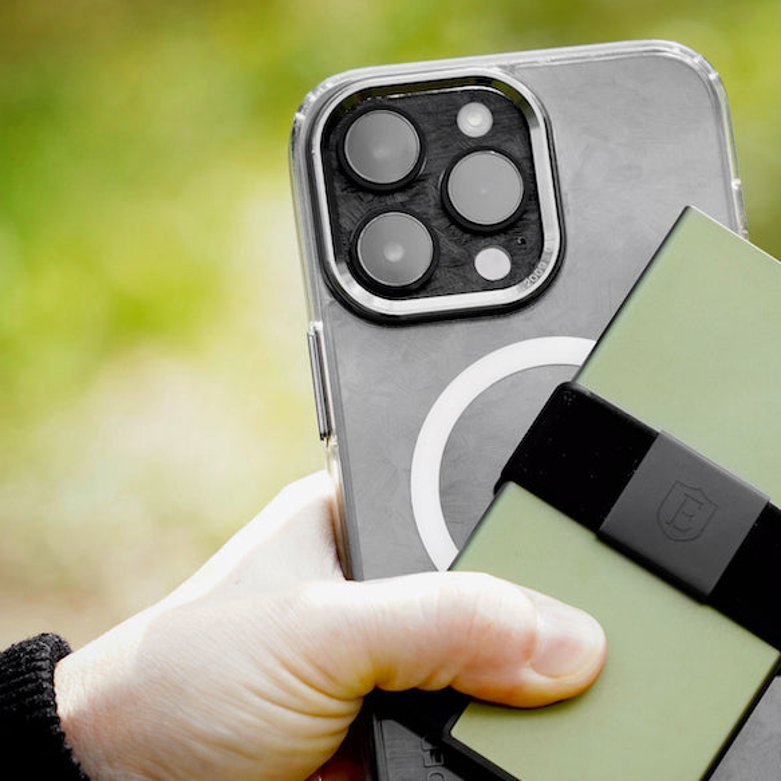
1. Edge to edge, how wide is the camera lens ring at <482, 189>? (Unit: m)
0.015 metres
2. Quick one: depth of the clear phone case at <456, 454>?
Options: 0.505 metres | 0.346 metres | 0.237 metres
0.346 metres
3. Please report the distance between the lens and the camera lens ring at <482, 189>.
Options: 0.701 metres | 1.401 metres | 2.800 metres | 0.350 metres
0.350 metres
